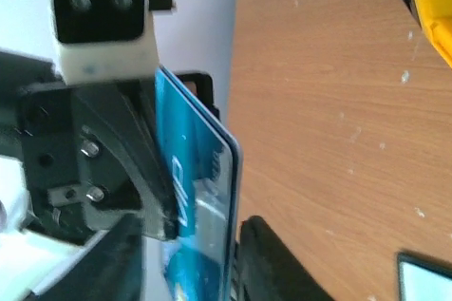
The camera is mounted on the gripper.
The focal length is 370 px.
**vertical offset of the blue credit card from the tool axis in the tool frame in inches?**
0.8 inches up

